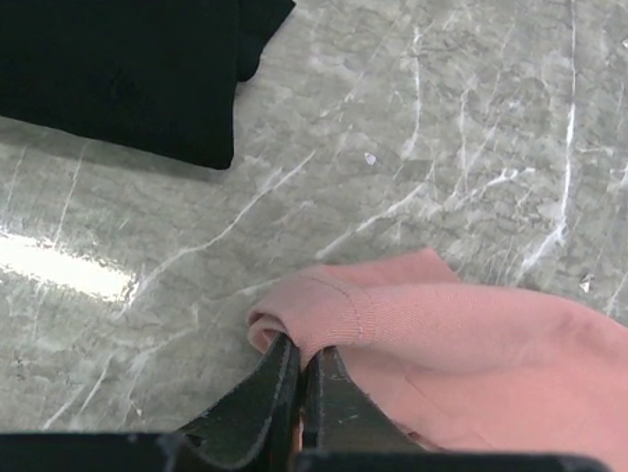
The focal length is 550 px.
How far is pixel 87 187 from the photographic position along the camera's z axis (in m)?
0.252

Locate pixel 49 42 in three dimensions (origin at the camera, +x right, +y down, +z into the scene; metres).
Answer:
(-0.099, -0.072, 0.212)

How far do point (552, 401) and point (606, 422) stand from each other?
46 millimetres

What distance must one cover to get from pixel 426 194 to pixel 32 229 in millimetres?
207

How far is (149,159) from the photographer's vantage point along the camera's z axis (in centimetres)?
26.5

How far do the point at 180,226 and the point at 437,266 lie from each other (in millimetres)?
137

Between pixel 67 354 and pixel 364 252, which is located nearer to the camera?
pixel 67 354

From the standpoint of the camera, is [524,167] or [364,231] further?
[524,167]

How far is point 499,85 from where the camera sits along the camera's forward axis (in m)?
0.357

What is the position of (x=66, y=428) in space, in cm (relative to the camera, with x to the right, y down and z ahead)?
(-10.7, 8.3, 23.1)

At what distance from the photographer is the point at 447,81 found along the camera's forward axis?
1.121ft

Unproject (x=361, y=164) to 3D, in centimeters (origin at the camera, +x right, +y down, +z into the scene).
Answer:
(2.7, -3.9, 30.9)

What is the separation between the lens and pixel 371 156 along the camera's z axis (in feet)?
1.023

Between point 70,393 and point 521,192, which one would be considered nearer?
point 70,393

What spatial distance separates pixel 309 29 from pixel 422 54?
0.074m

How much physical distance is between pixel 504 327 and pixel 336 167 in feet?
0.402

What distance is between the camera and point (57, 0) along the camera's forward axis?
8.36 inches

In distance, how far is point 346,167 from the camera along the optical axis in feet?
0.999

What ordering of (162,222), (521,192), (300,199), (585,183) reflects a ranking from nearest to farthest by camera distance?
(162,222)
(300,199)
(521,192)
(585,183)

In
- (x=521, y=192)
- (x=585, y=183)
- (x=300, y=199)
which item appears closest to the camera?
(x=300, y=199)

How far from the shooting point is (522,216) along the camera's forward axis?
0.348 metres

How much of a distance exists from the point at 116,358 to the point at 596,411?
270 mm

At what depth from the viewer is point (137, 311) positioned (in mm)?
251
